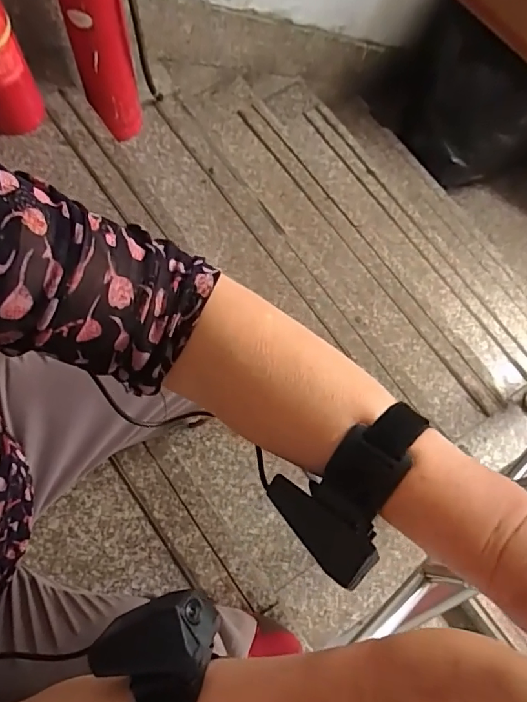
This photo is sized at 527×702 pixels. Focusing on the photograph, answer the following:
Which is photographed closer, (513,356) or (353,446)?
(353,446)

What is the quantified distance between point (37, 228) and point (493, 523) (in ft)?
0.830

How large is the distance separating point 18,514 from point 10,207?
11.75 inches

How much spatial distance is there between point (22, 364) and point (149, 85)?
3.445 feet

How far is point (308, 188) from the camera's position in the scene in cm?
156.8

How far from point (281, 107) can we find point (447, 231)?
0.752 metres

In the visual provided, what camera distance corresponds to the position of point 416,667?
0.169 meters

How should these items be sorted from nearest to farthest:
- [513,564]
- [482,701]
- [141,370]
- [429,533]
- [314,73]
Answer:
[482,701] < [513,564] < [429,533] < [141,370] < [314,73]

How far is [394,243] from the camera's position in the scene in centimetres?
172.2

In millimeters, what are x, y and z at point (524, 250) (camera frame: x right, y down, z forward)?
(1055, -377, 2165)

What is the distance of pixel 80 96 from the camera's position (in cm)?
121.6

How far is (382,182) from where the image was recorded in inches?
70.49

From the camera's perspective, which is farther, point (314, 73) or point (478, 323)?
point (314, 73)

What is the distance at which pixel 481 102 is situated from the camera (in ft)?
6.286

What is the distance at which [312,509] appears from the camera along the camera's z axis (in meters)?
0.273

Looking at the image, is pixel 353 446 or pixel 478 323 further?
pixel 478 323

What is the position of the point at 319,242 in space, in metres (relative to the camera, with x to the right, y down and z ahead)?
(0.155, -0.295, 1.518)

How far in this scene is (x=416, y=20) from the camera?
6.481 feet

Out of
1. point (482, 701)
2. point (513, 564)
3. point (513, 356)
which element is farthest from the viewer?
point (513, 356)

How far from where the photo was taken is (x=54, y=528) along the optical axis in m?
0.713

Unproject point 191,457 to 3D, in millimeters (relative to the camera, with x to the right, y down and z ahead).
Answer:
(-142, 214, 932)

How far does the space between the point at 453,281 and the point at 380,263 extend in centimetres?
32.1
